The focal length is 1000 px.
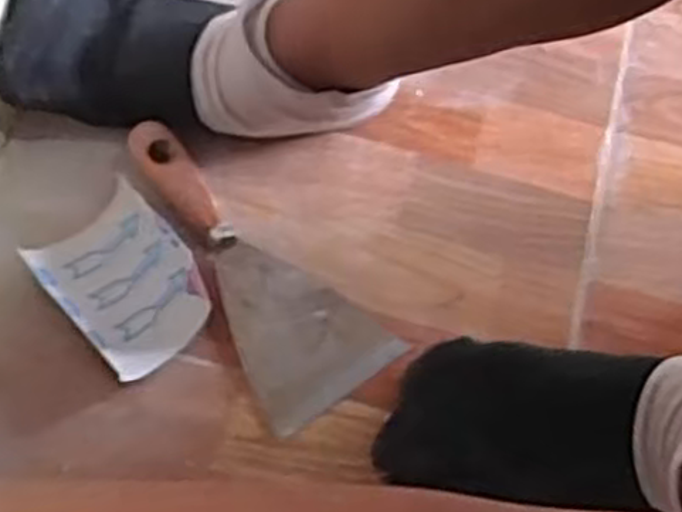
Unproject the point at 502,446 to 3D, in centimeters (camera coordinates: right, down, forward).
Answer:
(8.2, 9.7, 50.9)

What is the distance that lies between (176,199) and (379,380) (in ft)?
0.525

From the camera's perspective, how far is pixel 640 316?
0.587m

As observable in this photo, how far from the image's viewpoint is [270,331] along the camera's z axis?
567mm

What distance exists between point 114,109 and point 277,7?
13.5 cm

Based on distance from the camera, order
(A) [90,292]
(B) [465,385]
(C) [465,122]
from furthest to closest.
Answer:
(C) [465,122]
(A) [90,292]
(B) [465,385]

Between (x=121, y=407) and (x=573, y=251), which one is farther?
(x=573, y=251)

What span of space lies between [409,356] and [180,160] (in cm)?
17.8

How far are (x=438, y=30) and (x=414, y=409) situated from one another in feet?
0.652

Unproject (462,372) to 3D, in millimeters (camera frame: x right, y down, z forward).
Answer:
(64, 61, 523)

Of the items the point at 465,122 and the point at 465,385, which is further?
the point at 465,122

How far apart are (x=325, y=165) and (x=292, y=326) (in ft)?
0.374

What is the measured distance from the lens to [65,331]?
57.4cm

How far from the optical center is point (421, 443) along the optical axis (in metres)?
0.519

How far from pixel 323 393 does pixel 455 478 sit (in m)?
0.088

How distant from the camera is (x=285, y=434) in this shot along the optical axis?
1.780 feet

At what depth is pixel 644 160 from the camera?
64.0 centimetres

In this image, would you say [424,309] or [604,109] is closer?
[424,309]

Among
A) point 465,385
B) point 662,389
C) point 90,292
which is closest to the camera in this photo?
point 662,389

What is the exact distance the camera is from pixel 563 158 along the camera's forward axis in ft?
2.113

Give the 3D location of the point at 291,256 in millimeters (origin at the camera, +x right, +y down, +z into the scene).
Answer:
(-29, 0, 592)

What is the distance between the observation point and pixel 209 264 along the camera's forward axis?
597 mm

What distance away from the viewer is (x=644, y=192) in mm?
628
